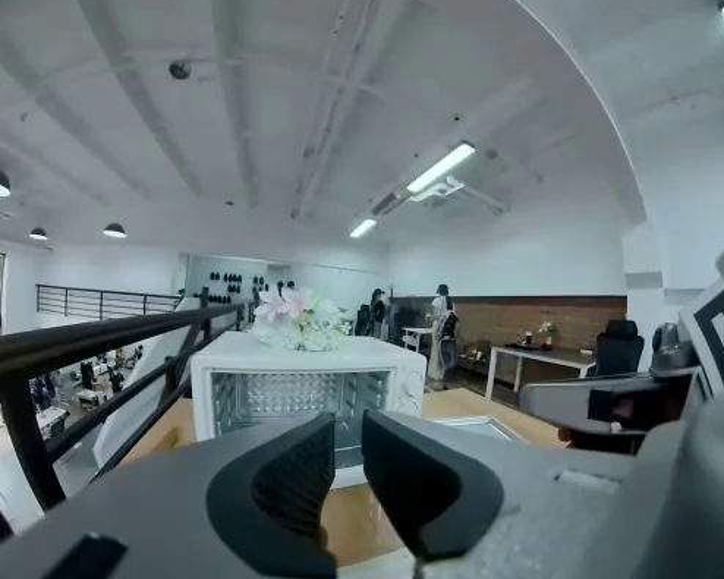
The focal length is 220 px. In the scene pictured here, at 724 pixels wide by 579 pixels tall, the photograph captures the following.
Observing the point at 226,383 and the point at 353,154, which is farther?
the point at 353,154

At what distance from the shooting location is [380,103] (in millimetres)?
2260

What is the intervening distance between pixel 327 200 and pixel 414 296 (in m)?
2.972

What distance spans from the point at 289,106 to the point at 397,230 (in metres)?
3.770

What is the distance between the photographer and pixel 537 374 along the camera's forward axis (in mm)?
2496

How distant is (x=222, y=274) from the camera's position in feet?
17.588

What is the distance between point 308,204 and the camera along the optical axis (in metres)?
4.862

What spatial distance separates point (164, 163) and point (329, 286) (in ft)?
15.588

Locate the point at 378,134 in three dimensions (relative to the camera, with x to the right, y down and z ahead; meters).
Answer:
(0.255, -2.174, 2.780)

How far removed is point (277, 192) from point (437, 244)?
12.199ft

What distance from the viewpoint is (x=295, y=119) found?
2.614 meters

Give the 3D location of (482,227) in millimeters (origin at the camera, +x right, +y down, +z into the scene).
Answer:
(2091, -1075, 3571)

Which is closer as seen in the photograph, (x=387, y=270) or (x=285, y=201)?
(x=285, y=201)

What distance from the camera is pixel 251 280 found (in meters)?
5.568

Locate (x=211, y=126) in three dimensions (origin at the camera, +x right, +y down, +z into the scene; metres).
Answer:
(-2.267, -2.562, 2.593)

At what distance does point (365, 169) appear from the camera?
3.620 m

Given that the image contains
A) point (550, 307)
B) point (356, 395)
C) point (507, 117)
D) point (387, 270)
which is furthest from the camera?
point (387, 270)

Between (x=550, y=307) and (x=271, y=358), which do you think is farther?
(x=550, y=307)

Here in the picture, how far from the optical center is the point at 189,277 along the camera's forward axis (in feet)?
16.792

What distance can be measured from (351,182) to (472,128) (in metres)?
2.414

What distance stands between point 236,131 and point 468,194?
3.505 metres

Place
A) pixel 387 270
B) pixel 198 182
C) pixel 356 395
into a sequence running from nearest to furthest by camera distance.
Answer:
pixel 356 395 < pixel 198 182 < pixel 387 270

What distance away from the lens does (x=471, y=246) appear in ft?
12.421
